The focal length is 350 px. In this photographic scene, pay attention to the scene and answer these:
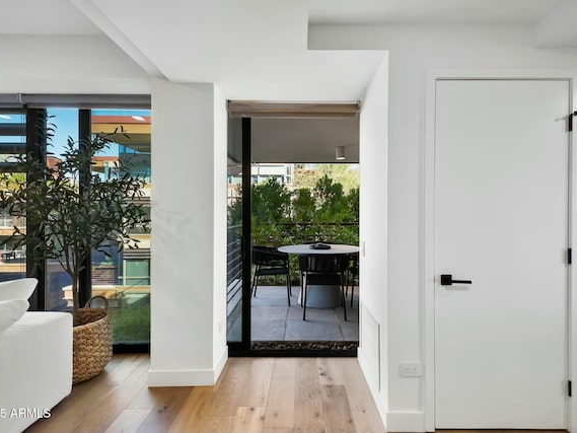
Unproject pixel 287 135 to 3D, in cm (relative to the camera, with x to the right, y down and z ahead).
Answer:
(-1, -104, 453)

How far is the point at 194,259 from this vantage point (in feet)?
8.61

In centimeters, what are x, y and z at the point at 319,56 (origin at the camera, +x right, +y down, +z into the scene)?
(20, -98, 216)

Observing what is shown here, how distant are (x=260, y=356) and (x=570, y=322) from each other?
7.52ft

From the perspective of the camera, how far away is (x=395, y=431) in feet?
6.65

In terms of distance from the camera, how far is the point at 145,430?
210 cm

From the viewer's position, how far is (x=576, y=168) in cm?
201

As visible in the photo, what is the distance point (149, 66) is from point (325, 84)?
1218 millimetres

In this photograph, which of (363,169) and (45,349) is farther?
(363,169)

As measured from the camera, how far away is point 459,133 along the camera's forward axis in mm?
2059

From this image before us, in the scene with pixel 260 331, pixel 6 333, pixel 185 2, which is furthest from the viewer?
pixel 260 331

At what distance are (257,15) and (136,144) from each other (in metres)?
1.95

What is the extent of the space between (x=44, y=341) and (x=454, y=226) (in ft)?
8.31

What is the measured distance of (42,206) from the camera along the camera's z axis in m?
2.53

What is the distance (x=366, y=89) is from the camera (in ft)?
8.85

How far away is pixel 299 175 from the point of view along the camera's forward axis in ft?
20.5

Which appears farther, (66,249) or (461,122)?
(66,249)

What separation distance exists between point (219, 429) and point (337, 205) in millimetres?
4405

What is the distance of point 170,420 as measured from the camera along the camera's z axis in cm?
219

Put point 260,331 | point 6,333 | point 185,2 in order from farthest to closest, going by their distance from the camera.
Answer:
point 260,331, point 6,333, point 185,2

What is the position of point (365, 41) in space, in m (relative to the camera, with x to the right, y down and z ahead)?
(0.47, -1.06, 2.11)

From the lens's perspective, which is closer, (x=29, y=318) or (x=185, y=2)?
(x=185, y=2)

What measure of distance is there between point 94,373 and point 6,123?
2.29m
